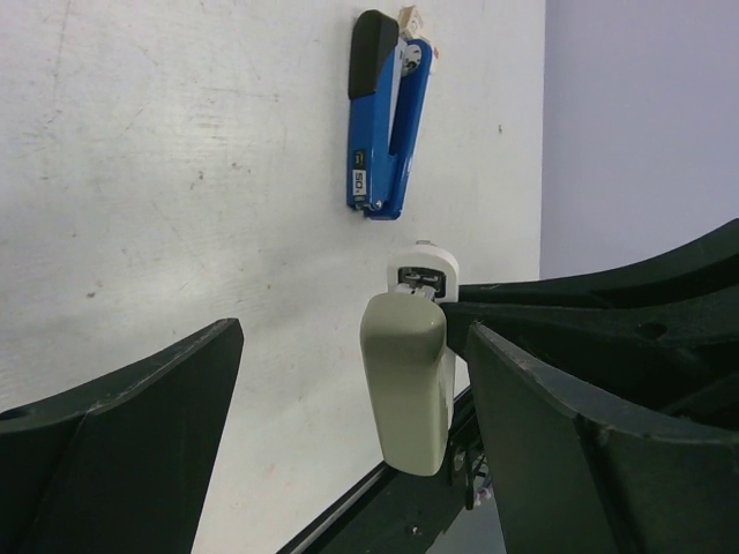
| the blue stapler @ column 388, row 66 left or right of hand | right |
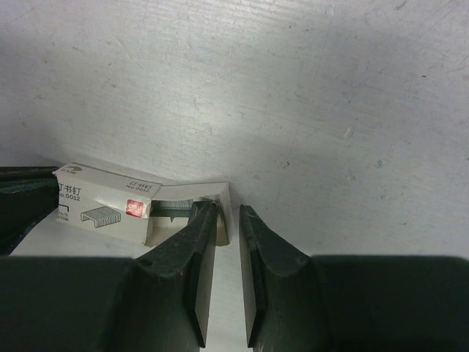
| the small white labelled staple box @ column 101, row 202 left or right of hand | left |
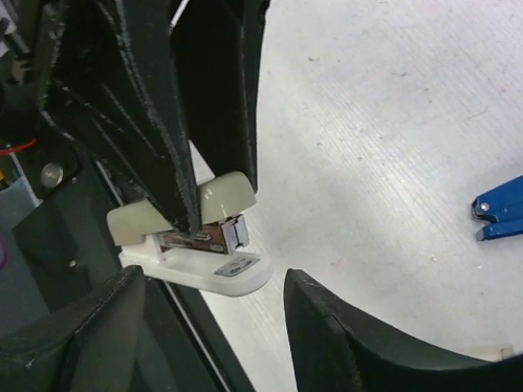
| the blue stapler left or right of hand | right |
